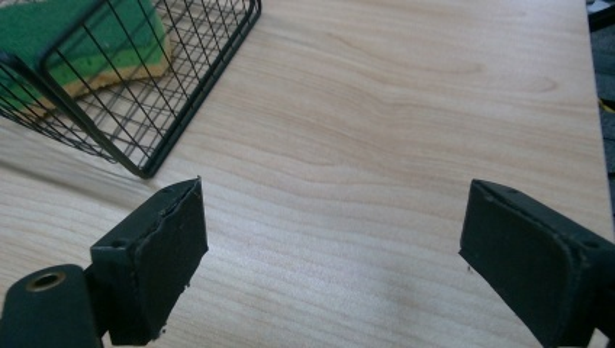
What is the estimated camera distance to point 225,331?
126 millimetres

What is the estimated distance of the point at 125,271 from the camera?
59mm

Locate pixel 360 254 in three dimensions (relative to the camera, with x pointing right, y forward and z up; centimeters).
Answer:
(2.4, 13.9, -3.6)

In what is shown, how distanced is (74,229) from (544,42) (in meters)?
0.288

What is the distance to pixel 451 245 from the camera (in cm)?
14.0

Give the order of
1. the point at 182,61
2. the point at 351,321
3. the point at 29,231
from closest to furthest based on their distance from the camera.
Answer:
the point at 351,321 → the point at 29,231 → the point at 182,61

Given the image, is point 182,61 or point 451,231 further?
point 182,61

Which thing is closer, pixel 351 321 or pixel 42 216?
pixel 351 321

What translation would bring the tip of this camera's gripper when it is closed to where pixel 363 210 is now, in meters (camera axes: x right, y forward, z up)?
(0.018, 0.036, -0.011)

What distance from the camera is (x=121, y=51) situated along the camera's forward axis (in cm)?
17.4

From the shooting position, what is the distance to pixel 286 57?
0.653 feet

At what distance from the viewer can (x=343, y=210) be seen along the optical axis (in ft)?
0.489

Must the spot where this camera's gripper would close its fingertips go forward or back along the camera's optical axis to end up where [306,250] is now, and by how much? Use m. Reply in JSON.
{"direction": "forward", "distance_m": 0.028}

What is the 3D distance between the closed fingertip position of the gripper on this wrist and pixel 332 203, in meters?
0.039

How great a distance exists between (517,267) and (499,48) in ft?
0.582

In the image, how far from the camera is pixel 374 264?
0.137 meters

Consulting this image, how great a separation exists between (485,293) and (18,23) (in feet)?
0.905

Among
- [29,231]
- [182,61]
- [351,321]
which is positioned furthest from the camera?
[182,61]

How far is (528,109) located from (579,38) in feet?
0.251

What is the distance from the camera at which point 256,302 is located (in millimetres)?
131

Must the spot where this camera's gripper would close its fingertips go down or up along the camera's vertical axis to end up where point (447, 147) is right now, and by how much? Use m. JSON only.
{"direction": "up", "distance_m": 0.020}

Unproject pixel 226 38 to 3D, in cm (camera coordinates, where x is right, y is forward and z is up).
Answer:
(-5.3, 20.8, 9.0)

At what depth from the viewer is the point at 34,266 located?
141mm

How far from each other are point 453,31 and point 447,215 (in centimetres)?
13.2

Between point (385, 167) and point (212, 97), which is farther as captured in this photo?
point (212, 97)

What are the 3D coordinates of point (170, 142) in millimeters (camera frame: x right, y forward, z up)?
(-73, 168, 17)

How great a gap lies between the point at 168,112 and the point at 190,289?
0.100m
